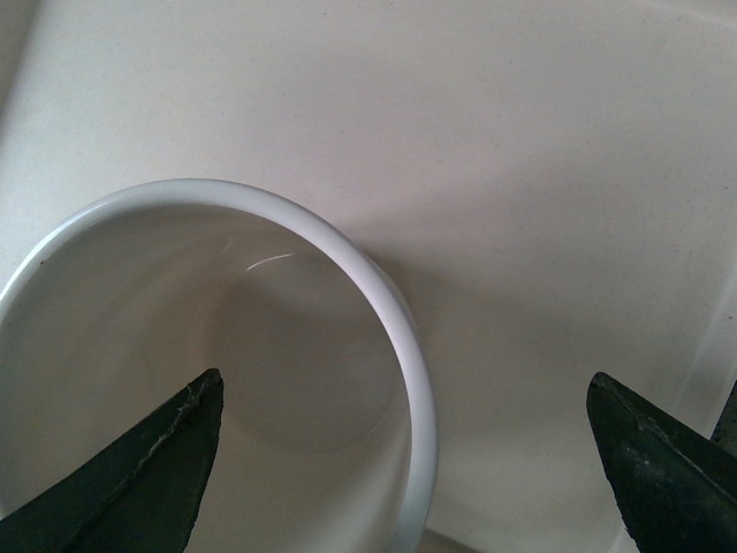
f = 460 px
1. please estimate depth for the surface at column 698, row 373
Options: 150mm | 71mm | 320mm
150mm
2. How far away does the surface at column 648, row 440 sit from the point where this was shot?
Options: 41mm | 21mm | 155mm | 80mm
80mm
3. Which has the larger distance to the camera, the surface at column 96, row 387 or the surface at column 356, row 134?
Options: the surface at column 356, row 134 | the surface at column 96, row 387
the surface at column 356, row 134
4. how far away is the surface at column 283, row 396 from the camera in this shot
Options: 322mm | 45mm | 168mm | 87mm
168mm
5. Is the surface at column 686, row 112 further away from the camera than the surface at column 76, row 121?
Options: Yes | No
No
